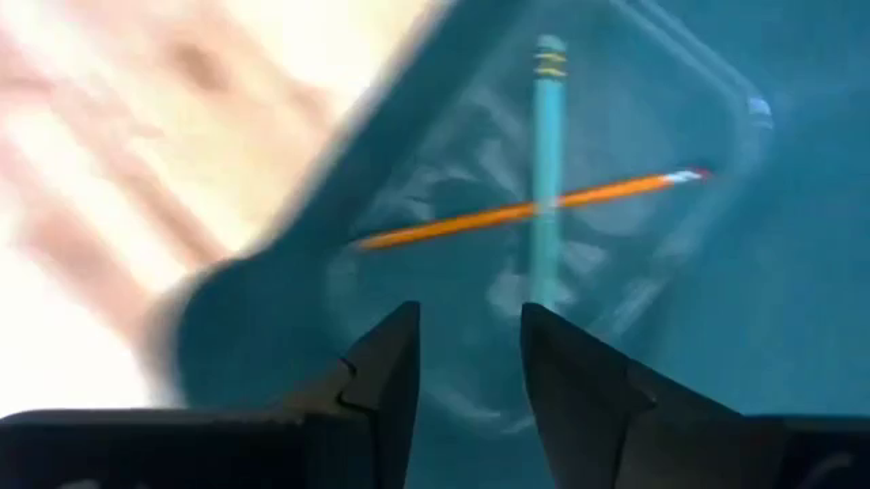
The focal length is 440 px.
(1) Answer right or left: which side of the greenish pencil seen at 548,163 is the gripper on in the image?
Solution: Left.
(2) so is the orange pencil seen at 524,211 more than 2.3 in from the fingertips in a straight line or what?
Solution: Yes.
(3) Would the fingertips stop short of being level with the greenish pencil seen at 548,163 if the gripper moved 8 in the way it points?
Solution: No.
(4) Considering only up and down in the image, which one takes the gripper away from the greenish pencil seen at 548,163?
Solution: Down.
